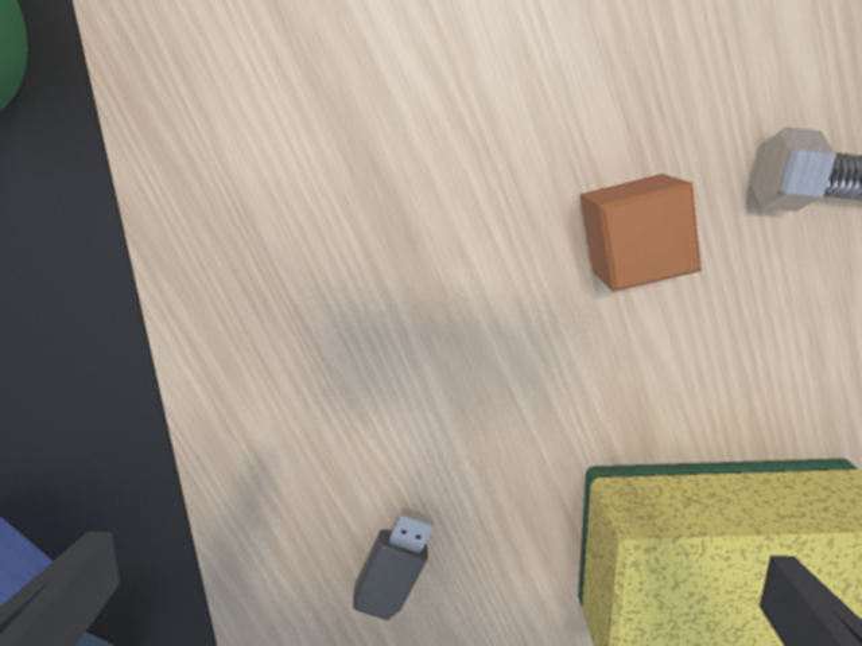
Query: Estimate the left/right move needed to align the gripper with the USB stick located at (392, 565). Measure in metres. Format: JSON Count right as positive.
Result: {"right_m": -0.017}
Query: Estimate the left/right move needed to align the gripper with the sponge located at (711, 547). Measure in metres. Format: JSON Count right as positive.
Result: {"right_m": 0.076}
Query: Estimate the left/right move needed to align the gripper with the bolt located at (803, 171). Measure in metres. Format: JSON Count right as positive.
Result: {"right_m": 0.092}
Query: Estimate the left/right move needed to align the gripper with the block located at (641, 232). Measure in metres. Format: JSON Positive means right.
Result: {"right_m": 0.051}
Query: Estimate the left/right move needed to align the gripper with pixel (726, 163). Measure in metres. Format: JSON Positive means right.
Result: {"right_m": 0.081}
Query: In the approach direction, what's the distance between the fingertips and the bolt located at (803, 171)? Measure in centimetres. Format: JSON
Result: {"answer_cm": 8.8}
